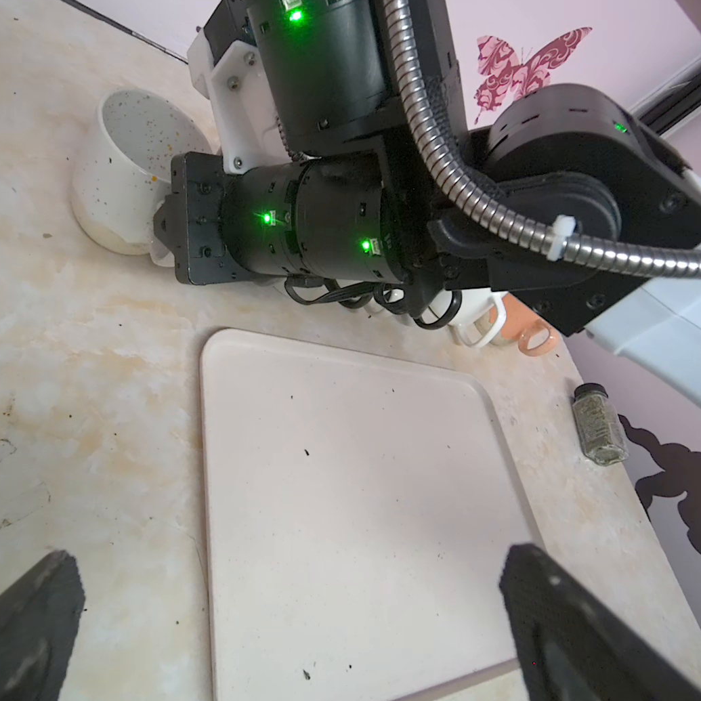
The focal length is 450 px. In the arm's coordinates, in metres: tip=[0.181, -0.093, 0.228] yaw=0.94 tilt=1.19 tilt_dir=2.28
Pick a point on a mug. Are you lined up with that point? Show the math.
Mug: pixel (131, 182)
Going straight down, the gripper lands at: (81, 657)
Error right in the image ≈ -0.049 m (as if seen from straight overhead; perspective puts the point's pixel right of the landing spot)
Error up in the image ≈ 0.247 m
Image right, in the arm's axes = (cos(yaw), sin(yaw)) = (cos(0.94), sin(0.94)) = (0.590, 0.808)
Image up, in the arm's axes = (-sin(yaw), cos(yaw)) = (-0.808, 0.590)
Move = error right · image right + error up · image up = -0.049 · (0.590, 0.808) + 0.247 · (-0.808, 0.590) = (-0.228, 0.106) m
Goal = tip + move = (0.181, -0.093) + (-0.228, 0.106) = (-0.047, 0.013) m
Distance to move = √((-0.228)² + 0.106²) = 0.251 m
Lined up (within 0.02 m)? 0.251 ≥ 0.02, so no
